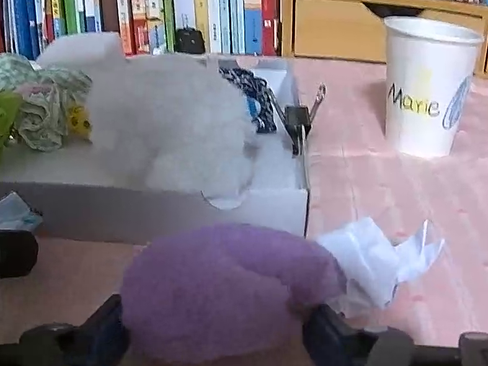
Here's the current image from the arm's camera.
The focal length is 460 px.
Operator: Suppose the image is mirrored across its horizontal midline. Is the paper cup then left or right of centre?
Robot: right
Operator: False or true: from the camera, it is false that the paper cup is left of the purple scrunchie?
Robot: true
